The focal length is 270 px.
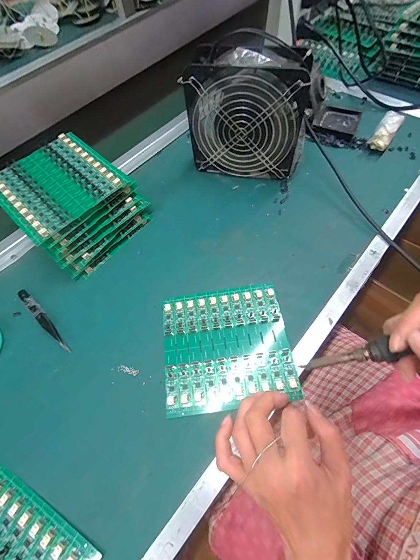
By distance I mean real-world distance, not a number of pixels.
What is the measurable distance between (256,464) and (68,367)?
224 millimetres

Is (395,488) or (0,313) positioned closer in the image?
(395,488)

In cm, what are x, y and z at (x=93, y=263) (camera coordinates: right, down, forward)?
(-16.0, -2.3, 36.4)

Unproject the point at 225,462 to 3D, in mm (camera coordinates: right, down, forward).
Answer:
(14, 164, 238)

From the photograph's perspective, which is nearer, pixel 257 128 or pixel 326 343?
pixel 257 128

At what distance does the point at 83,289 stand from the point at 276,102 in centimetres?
33.5

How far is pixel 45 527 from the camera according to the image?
0.23m

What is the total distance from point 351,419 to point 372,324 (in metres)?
0.41

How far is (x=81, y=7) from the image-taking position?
0.72m

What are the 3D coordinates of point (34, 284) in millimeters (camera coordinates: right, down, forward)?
(-235, 6, 355)

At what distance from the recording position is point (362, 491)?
1.002 ft

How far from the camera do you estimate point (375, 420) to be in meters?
0.40

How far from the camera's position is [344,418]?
386 millimetres

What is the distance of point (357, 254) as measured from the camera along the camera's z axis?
0.34 m

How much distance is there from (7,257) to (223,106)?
36.5cm

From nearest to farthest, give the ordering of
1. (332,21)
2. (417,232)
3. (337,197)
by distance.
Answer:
(337,197) < (332,21) < (417,232)

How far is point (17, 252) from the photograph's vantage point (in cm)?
38.7

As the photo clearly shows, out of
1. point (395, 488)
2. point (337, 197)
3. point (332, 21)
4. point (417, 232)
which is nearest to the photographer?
point (395, 488)

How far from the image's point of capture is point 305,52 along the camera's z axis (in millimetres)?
307

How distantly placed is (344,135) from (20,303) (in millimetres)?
549

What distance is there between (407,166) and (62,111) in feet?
2.02

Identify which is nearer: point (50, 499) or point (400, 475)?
point (50, 499)

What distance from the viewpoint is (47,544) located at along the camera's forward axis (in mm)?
229
